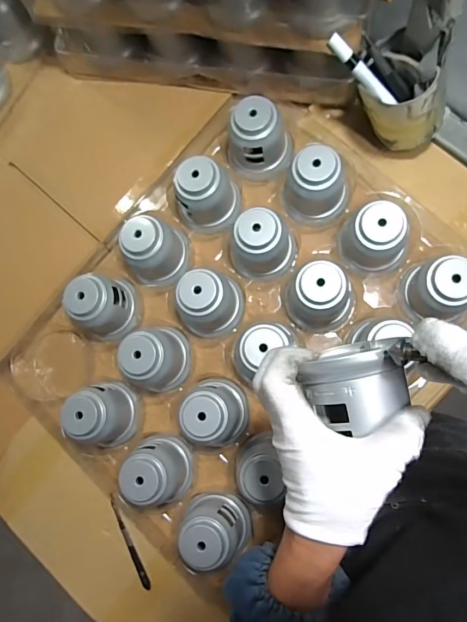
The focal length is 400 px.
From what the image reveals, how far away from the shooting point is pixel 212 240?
59.7 centimetres

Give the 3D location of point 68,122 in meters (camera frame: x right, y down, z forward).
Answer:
(-0.254, -0.289, 0.674)

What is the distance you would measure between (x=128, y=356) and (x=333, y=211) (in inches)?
13.06

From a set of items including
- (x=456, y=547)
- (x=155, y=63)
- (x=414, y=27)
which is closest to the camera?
(x=456, y=547)

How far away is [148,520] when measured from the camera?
0.54m

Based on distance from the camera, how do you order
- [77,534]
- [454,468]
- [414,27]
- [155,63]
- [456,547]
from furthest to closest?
[155,63] > [77,534] > [414,27] > [454,468] > [456,547]

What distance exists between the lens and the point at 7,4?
2.121 feet

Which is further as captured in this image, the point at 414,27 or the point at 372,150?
the point at 372,150

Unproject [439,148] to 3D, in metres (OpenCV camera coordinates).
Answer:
(0.286, -0.222, 0.567)

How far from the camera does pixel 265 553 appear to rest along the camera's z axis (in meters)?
0.31

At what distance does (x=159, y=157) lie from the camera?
25.83 inches

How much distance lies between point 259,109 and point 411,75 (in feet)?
0.60

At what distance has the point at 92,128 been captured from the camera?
0.67 m

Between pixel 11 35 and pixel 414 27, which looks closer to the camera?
pixel 414 27

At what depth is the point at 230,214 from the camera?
0.58 m

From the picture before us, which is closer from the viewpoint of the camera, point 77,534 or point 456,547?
point 456,547

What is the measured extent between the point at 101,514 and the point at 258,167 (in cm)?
53.3

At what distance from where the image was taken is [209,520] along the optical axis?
45.6 cm

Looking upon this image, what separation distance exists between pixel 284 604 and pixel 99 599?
40.3cm

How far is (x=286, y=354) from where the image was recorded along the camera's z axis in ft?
0.86

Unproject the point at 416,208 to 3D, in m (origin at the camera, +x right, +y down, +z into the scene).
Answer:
(0.237, -0.130, 0.524)

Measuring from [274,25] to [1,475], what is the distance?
2.343 ft

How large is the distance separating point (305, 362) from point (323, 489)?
83mm
